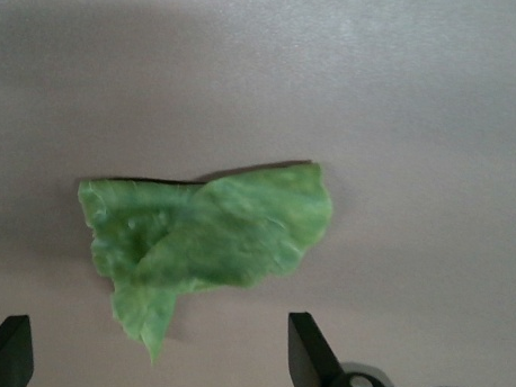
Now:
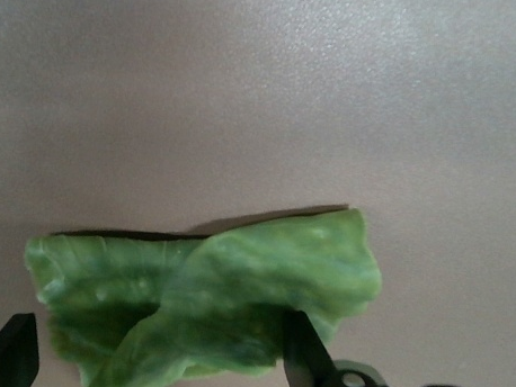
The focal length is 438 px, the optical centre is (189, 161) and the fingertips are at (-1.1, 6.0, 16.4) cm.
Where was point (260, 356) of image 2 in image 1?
[249, 273]
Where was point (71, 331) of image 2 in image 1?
[109, 250]
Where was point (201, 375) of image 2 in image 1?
[205, 288]
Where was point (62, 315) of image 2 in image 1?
[103, 237]
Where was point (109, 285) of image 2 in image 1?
[137, 216]
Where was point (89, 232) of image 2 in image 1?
[122, 178]
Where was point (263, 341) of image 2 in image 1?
[250, 261]
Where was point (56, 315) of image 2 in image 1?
[100, 237]
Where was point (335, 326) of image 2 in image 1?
[302, 252]
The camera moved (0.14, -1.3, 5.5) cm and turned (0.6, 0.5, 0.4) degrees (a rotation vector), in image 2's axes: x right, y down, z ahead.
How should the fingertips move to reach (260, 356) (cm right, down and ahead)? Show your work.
Match in image 1: (249, 273)
Lens distortion: small
Without the rotation = (249, 273) rotated by (-0.6, -0.5, -0.4) degrees = (246, 277)
Parallax in y = 277 - 356 = -79 px
Pixels from centre = 277 - 161 = 116 px
Depth = (focal length * move down - pixels from centre * move ahead) / parallax = (438 * (-1.3) - 116 * 5.5) / (-79) = (-569.4 - 638) / (-79) = -1207.4 / (-79) = 15.3 cm
Right of the camera = (x - centre x) * depth / focal length = (260 - 189) * 15.3 / 438 = 2.5 cm
Down from the camera = (y - centre y) * depth / focal length = (356 - 161) * 15.3 / 438 = 6.8 cm
Offset = (right, down, depth) - fingertips = (2.5, 6.8, 15.3) - (-1.1, 6.0, 16.4) = (3.6, 0.8, -1.1) cm
Between the fingers? maybe
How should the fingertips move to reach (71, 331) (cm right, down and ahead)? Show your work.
Match in image 1: (109, 250)
Lens distortion: small
Without the rotation = (109, 250) rotated by (-0.6, -0.5, -0.4) degrees = (106, 256)
Parallax in y = 256 - 331 = -75 px
Pixels from centre = 256 - 161 = 95 px
Depth = (focal length * move down - pixels from centre * move ahead) / parallax = (438 * (-1.3) - 95 * 5.5) / (-75) = (-569.4 - 522.5) / (-75) = -1091.9 / (-75) = 14.6 cm
Right of the camera = (x - centre x) * depth / focal length = (71 - 189) * 14.6 / 438 = -3.9 cm
Down from the camera = (y - centre y) * depth / focal length = (331 - 161) * 14.6 / 438 = 5.7 cm
Offset = (right, down, depth) - fingertips = (-3.9, 5.7, 14.6) - (-1.1, 6.0, 16.4) = (-2.8, -0.3, -1.8) cm
Between the fingers? maybe
